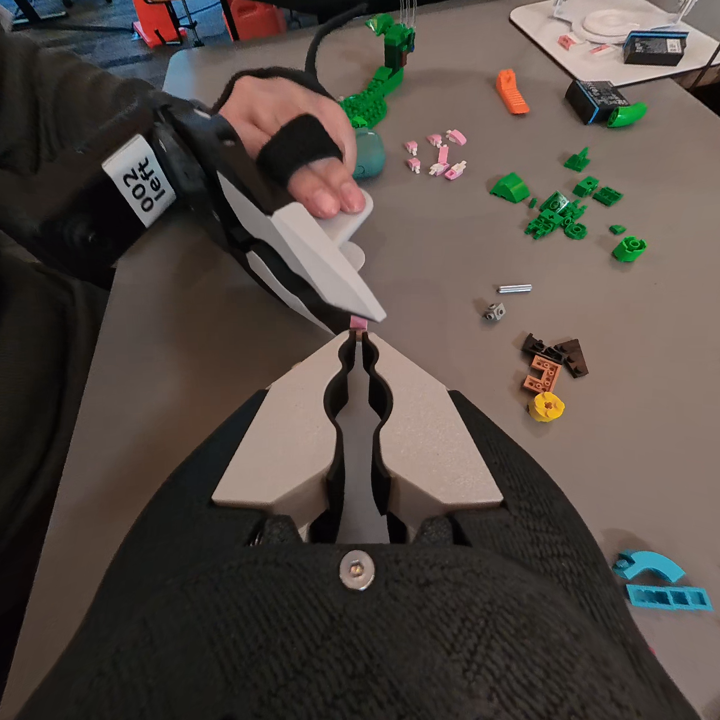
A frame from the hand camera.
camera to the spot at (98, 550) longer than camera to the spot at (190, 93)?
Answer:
Nope
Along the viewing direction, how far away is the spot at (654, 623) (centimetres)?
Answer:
13.9cm
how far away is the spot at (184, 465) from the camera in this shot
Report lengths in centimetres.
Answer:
7.2cm
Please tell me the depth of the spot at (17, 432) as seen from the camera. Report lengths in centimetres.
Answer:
20.5cm
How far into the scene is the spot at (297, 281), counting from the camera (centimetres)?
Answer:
17.6cm
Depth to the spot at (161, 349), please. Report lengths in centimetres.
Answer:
22.6cm
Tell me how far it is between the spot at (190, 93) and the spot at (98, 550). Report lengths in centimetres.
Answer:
51.3cm
